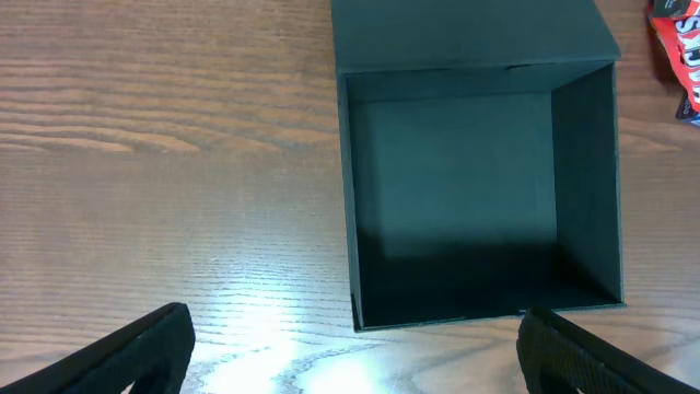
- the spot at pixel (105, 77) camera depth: 314 millimetres
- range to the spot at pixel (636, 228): 337 millimetres
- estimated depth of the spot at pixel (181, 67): 316 millimetres
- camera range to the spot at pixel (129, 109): 316 millimetres
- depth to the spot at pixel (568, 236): 320 millimetres
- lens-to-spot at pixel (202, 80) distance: 317 millimetres
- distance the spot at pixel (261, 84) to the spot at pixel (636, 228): 377 millimetres
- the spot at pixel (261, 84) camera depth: 319 millimetres
